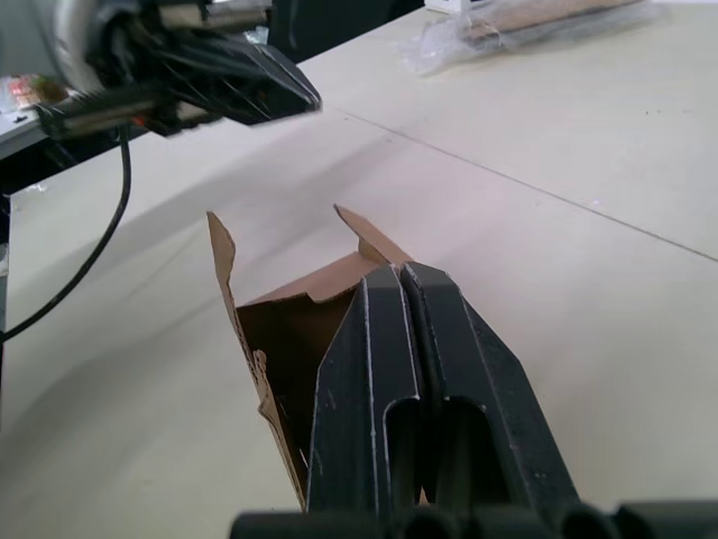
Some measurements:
(1) Tell which is farther away: the point at <432, 29> or the point at <615, 250>.
Solution: point at <432, 29>
(2) How far from the camera would you say the point at <693, 254> is in centimeters? Just the number.
Solution: 24.8
(3) What's the distance from my viewpoint to the point at <481, 48> in centimeters? Just the number.
Solution: 50.7
(4) How much depth separates the point at <378, 161> from the point at <370, 117> in centimeters? Just the number.
Solution: 6.5
(5) If I'm looking through this camera, how far away is the point at <513, 21> in centimeters? Just the number.
Solution: 48.3
